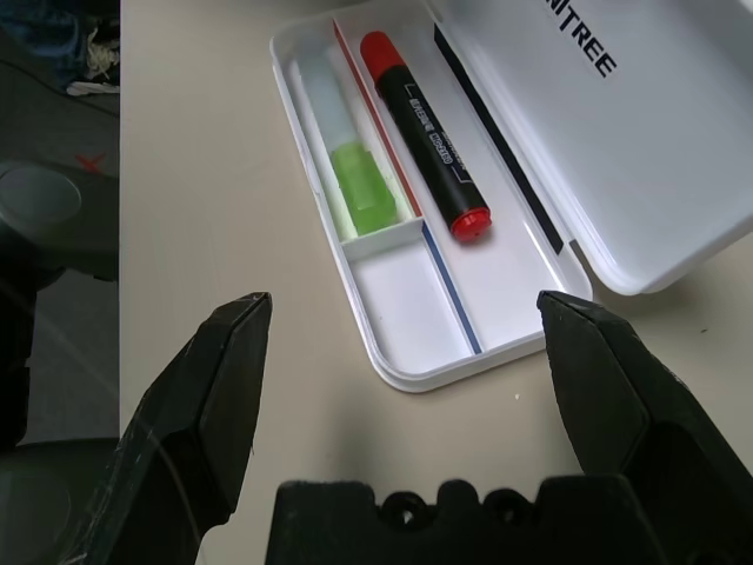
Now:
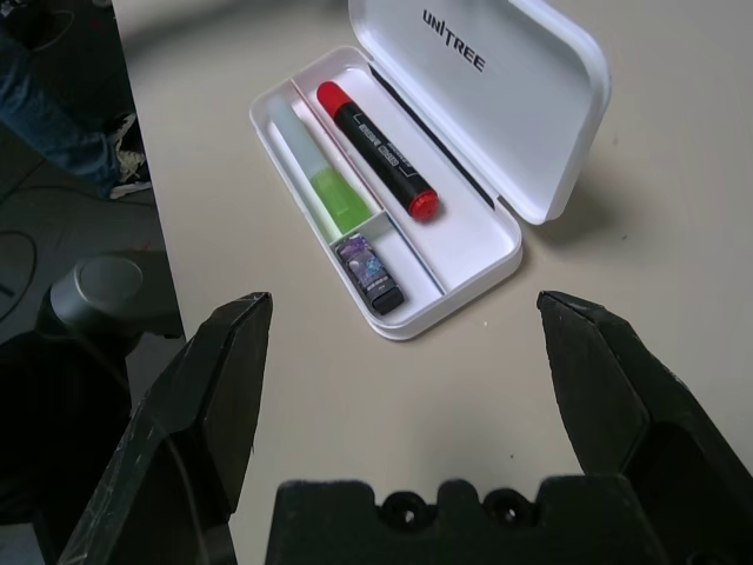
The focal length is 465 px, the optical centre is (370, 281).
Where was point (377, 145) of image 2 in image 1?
[428, 130]
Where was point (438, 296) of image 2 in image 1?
[467, 349]
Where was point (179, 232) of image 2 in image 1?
[142, 169]
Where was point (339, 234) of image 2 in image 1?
[354, 234]
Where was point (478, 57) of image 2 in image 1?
[606, 56]
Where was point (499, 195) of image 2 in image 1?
[573, 240]
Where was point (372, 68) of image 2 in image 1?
[438, 32]
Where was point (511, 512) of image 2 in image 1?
on the gripper
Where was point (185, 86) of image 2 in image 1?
out of view
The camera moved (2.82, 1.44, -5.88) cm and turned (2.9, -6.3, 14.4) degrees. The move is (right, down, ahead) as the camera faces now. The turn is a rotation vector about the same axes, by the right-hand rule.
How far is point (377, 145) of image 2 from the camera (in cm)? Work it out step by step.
In image 1: (428, 130)
Lens distortion: small
With the camera's turn undone = (428, 130) rotated by (-2.9, 6.3, -14.4) degrees = (442, 137)
Parallax in x = 442 − 377 = 65 px
Pixels from centre = 442 − 370 = 72 px
Depth = (focal length × move right − pixels from centre × move ahead) ÷ parallax = (465 × 2.82 − 72 × (-5.88)) ÷ 65 = (1311.3 − (-423.36)) ÷ 65 = 1734.66 ÷ 65 = 26.7 cm
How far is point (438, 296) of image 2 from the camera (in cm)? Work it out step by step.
In image 1: (467, 349)
Lens distortion: small
With the camera's turn undone = (467, 349) rotated by (-2.9, 6.3, -14.4) degrees = (540, 342)
Parallax in x = 540 − 438 = 102 px
Pixels from centre = 540 − 370 = 170 px
Depth = (focal length × move right − pixels from centre × move ahead) ÷ parallax = (465 × 2.82 − 170 × (-5.88)) ÷ 102 = (1311.3 − (-999.6)) ÷ 102 = 2310.9 ÷ 102 = 22.7 cm
